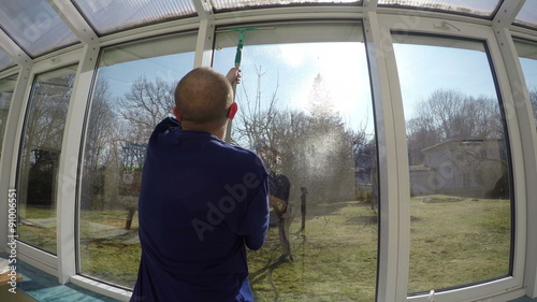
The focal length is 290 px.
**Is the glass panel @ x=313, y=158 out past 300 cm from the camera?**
nope

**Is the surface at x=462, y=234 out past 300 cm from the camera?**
nope

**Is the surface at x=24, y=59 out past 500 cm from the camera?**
nope

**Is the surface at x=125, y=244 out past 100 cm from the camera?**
yep

